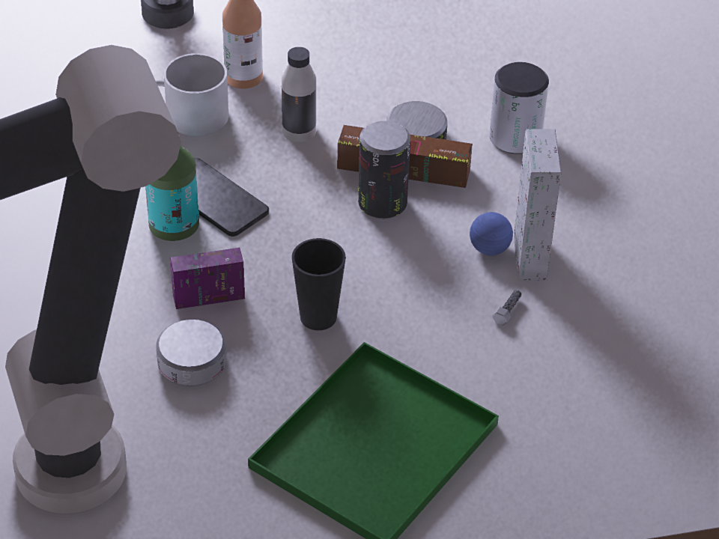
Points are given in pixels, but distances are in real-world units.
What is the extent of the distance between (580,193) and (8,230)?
76.7 cm

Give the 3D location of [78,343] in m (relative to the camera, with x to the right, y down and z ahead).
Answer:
(-0.295, 0.077, 1.869)

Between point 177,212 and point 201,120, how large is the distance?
8.35 inches

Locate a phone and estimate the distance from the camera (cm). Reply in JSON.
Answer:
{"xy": [226, 201], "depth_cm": 237.9}

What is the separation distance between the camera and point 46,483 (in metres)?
2.006

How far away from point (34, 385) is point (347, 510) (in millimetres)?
385

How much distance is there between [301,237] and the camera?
2345 mm

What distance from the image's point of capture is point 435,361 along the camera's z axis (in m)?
2.196

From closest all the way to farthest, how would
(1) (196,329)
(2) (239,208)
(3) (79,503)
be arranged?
(3) (79,503) → (1) (196,329) → (2) (239,208)

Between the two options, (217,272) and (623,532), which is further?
(217,272)

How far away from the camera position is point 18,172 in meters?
1.722

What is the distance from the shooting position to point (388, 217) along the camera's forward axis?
2367 mm

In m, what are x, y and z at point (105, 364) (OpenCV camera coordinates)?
(-0.311, 0.117, 2.181)

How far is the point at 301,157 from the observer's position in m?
2.457

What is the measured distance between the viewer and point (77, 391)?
1.901 m

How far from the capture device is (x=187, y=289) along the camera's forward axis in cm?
222.8

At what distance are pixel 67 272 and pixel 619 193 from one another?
0.897 meters

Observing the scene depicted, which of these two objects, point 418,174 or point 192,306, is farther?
point 418,174

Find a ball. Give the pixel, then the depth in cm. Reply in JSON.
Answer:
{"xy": [491, 233], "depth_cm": 228.8}
